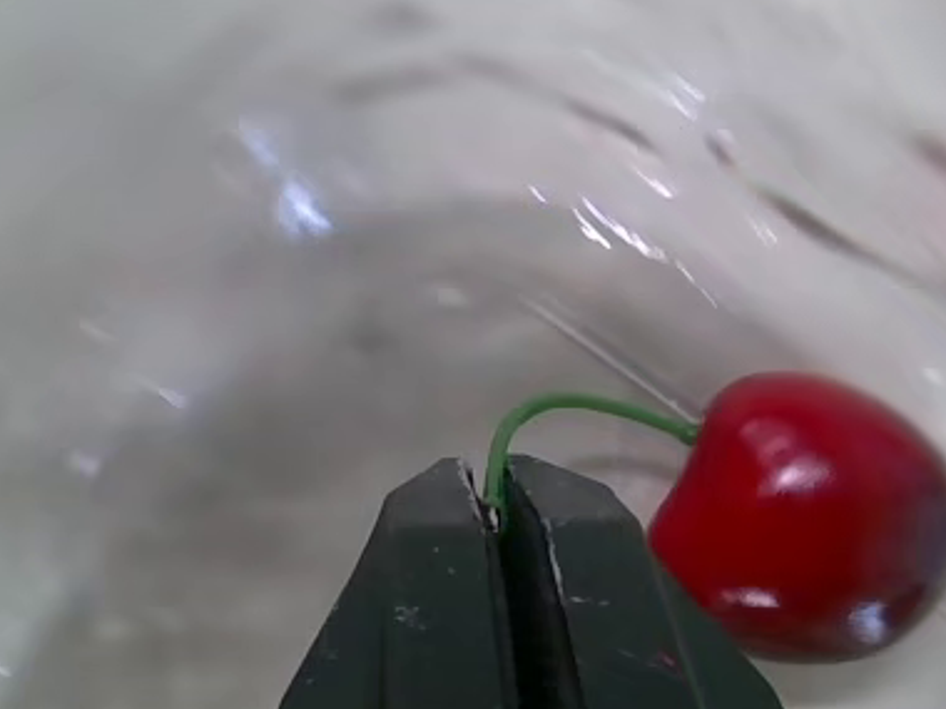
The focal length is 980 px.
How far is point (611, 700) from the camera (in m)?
0.061
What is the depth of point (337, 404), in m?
0.142
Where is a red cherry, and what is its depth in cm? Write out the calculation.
Position in the image: (810, 521)
Endpoints: (688, 461), (940, 590)
Size in pixels = sqrt((940 - 688)^2 + (590 - 461)^2) = 283 px
Actual size: about 3.1 cm
Distance = focal length * actual size / size in pixels = 980 * 3.1 / 283 = 10.7 cm
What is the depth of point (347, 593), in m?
0.074
